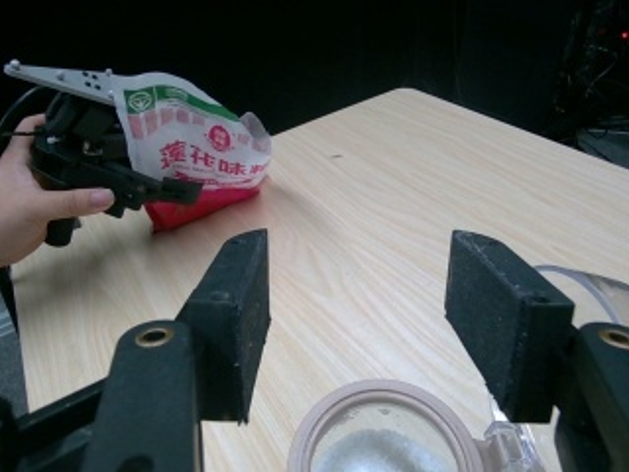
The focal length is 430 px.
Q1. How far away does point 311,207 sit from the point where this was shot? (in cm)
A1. The distance from the camera to point 311,207 is 46.9cm.

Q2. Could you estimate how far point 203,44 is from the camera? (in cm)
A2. The distance from the camera to point 203,44 is 107.3cm.

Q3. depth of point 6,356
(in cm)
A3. Along the camera's viewing axis, point 6,356 is 117.1cm out.

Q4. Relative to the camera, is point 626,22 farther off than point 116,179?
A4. Yep.

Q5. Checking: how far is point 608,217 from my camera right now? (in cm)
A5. Seen from the camera, point 608,217 lies at a depth of 40.5cm.

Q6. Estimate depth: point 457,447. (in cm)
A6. Point 457,447 has a depth from the camera of 17.4cm.

